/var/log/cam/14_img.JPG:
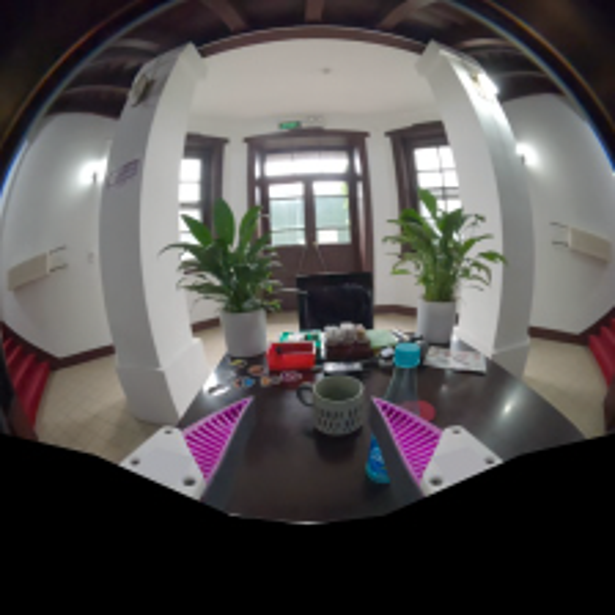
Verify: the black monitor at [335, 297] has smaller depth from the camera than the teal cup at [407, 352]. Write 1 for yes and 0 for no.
0
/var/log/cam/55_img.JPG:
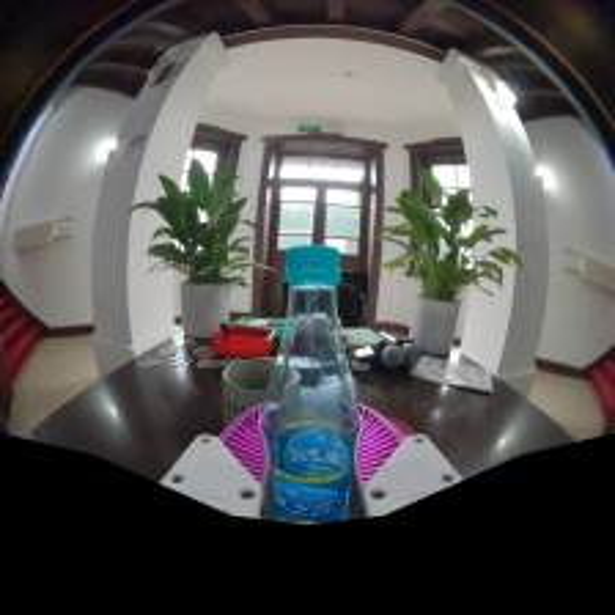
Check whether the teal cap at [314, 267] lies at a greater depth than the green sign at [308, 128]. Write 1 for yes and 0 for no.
0
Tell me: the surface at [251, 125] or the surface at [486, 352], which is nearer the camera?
The surface at [486, 352]
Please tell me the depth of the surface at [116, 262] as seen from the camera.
3.2 feet
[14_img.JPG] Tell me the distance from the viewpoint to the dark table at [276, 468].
1.1 feet
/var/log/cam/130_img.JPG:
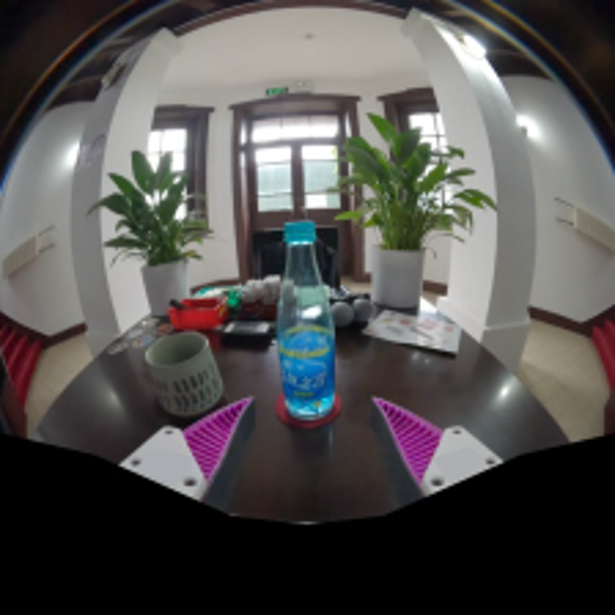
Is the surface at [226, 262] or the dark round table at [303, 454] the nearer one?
The dark round table at [303, 454]
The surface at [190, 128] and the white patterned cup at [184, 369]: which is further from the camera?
The surface at [190, 128]
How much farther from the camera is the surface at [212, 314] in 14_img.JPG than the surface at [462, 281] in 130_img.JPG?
7.7 feet
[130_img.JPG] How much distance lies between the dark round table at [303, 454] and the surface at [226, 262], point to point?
11.7 feet
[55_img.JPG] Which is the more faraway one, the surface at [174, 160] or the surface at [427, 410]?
The surface at [174, 160]
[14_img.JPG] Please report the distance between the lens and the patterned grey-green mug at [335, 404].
1.3 feet
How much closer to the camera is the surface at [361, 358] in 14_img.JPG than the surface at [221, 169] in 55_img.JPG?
8.0 feet
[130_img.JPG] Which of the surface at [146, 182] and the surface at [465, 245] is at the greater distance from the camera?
The surface at [465, 245]
